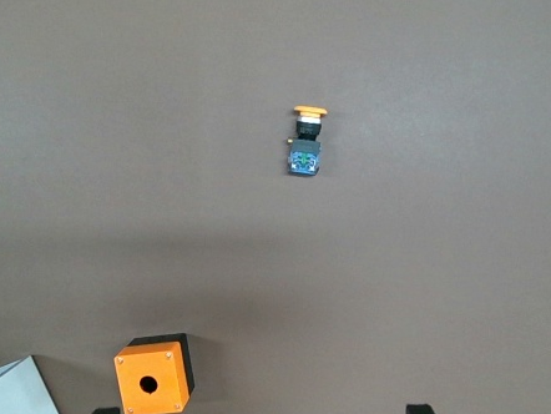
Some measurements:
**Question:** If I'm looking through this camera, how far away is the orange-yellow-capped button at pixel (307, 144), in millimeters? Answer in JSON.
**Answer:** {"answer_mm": 558}

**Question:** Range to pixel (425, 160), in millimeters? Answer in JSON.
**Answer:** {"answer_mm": 577}

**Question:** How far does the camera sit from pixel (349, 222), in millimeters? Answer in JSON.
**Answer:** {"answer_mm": 591}

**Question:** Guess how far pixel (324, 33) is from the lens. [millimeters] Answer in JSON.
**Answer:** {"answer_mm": 574}

